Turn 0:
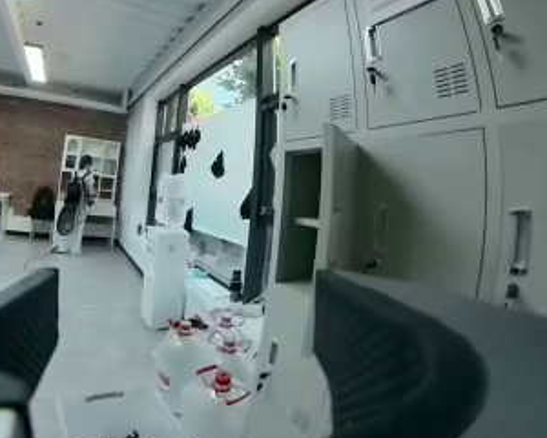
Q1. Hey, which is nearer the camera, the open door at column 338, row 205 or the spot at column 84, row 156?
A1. Closer: the open door at column 338, row 205

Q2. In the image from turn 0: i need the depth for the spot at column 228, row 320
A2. The depth is 162.3 cm.

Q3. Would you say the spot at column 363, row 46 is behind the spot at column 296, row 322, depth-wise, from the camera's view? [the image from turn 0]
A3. No

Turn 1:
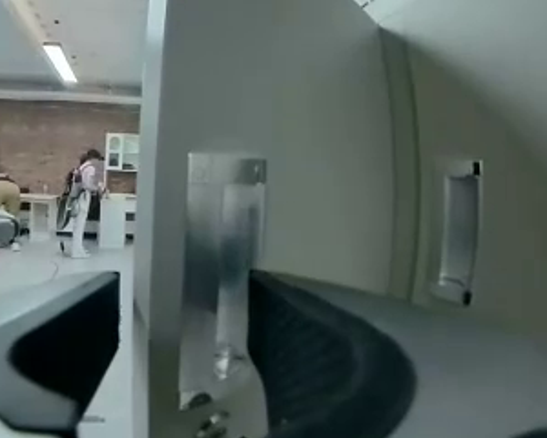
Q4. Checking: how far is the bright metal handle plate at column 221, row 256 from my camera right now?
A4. I'd estimate 11.0 cm.

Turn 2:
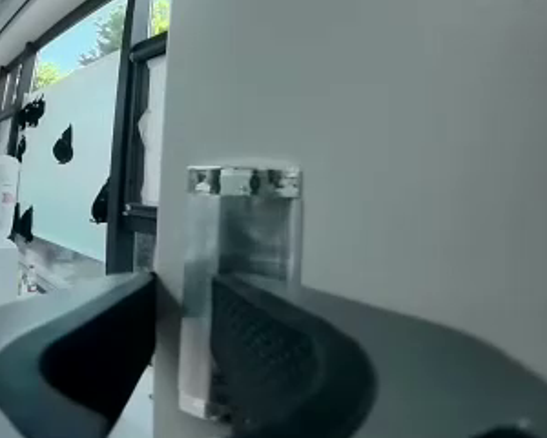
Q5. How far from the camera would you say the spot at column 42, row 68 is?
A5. About 158.4 cm from the camera.

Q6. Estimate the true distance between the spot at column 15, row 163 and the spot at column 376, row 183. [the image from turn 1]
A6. Straight line: 540.8 cm.

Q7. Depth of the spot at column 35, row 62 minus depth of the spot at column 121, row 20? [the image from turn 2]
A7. Around 43.6 cm deeper.

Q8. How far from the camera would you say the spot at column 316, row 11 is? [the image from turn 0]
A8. 73.1 cm, roughly.

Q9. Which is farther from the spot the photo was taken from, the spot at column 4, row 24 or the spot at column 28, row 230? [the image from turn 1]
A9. Farther: the spot at column 28, row 230

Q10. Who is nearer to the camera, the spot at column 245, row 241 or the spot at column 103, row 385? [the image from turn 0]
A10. The spot at column 103, row 385.

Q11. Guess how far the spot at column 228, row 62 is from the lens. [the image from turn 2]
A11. Roughly 10.1 cm from the viewpoint.

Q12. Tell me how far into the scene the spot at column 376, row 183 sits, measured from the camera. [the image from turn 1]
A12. It's about 21.0 cm away.

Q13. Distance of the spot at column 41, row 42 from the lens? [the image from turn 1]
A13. Roughly 186.0 cm.

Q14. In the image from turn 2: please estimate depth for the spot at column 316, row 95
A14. It's about 10.9 cm away.

